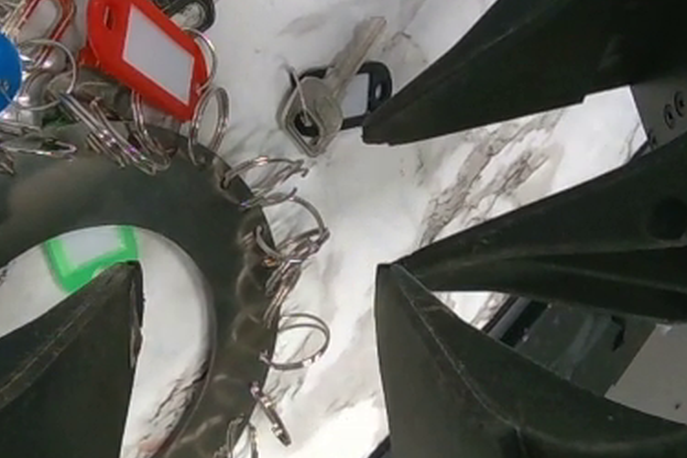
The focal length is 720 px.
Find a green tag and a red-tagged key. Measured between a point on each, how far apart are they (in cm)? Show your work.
Green tag: pixel (81, 255), depth ≈ 18.5 cm
Red-tagged key: pixel (138, 44), depth ≈ 16.7 cm
Gap in the image plane ≈ 5.4 cm
Depth gap = 18.5 − 16.7 = 1.8 cm
Distance = √(gap in the image plane² + depth gap²) = √(5.4² + 1.8²) = 5.7 cm
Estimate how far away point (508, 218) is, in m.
0.167
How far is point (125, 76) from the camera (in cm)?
16.3
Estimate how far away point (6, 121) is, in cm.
16.2
